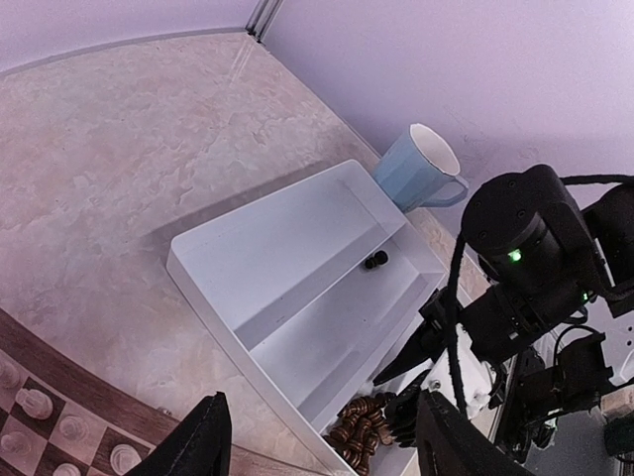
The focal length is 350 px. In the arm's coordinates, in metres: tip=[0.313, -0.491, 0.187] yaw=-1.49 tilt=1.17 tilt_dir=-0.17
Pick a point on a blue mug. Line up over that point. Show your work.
Blue mug: at (419, 164)
Going straight down, the gripper lands at: (202, 438)
Error right in the image ≈ 0.173 m
Error up in the image ≈ 0.275 m
Image right, in the arm's axes = (cos(yaw), sin(yaw)) = (cos(-1.49), sin(-1.49)) = (0.081, -0.997)
Image up, in the arm's axes = (-sin(yaw), cos(yaw)) = (0.997, 0.081)
Move = error right × image right + error up × image up = 0.173 × (0.081, -0.997) + 0.275 × (0.997, 0.081) = (0.288, -0.150) m
New position = tip + move = (0.313, -0.491) + (0.288, -0.150) = (0.601, -0.641) m
Length of the move = √(0.288² + (-0.150)²) = 0.325 m
Lined up before the move (within 0.02 m)? 0.325 ≥ 0.02, so no
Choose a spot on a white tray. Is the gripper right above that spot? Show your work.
White tray: at (309, 322)
Going straight down, the gripper lands at: (202, 438)
Error right in the image ≈ 0.087 m
Error up in the image ≈ 0.113 m
Image right, in the arm's axes = (cos(yaw), sin(yaw)) = (cos(-1.49), sin(-1.49)) = (0.081, -0.997)
Image up, in the arm's axes = (-sin(yaw), cos(yaw)) = (0.997, 0.081)
Move = error right × image right + error up × image up = 0.087 × (0.081, -0.997) + 0.113 × (0.997, 0.081) = (0.120, -0.078) m
New position = tip + move = (0.313, -0.491) + (0.120, -0.078) = (0.433, -0.569) m
Length of the move = √(0.120² + (-0.078)²) = 0.143 m
Lined up (within 0.02 m)? 0.143 ≥ 0.02, so no
